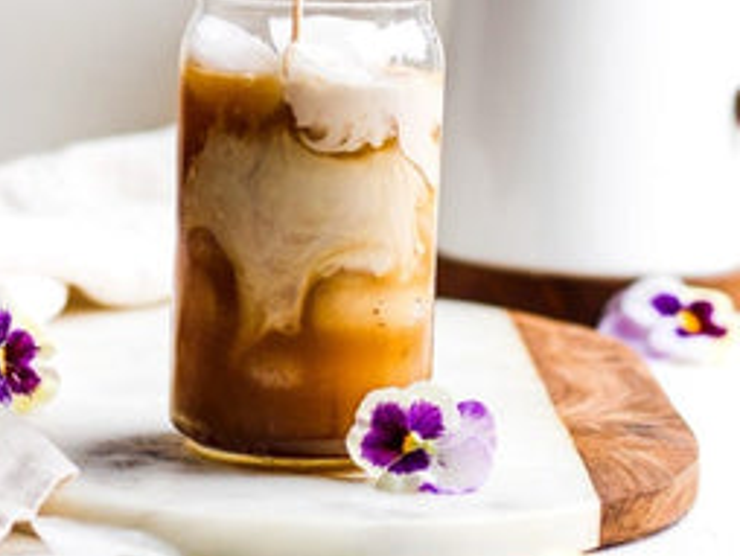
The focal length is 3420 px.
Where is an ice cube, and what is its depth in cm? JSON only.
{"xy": [231, 48], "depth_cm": 95.4}
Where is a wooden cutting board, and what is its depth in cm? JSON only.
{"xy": [342, 522], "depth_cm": 90.8}
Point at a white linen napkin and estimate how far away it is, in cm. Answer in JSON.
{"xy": [39, 228], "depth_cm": 116.1}
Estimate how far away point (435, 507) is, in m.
0.924
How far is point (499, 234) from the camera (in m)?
1.260
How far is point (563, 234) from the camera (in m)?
1.250
